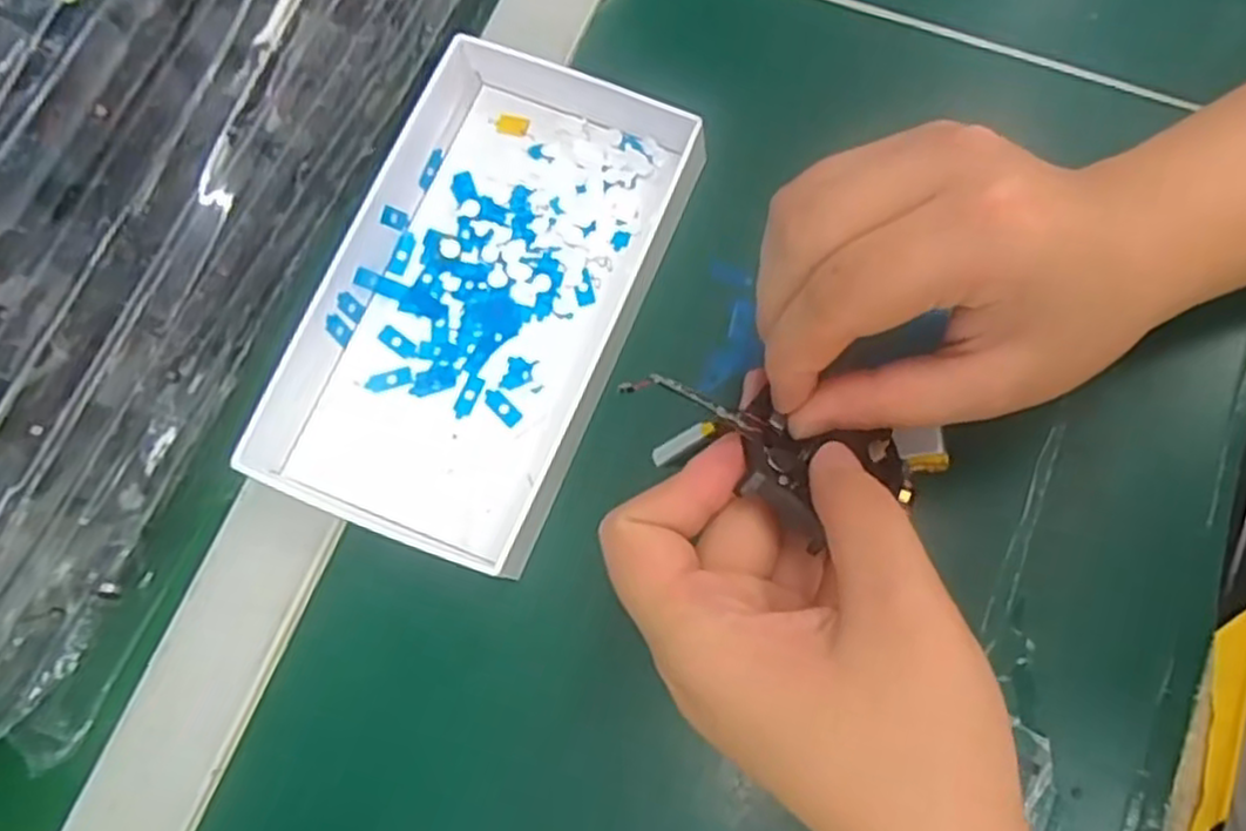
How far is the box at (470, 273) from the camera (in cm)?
29.8
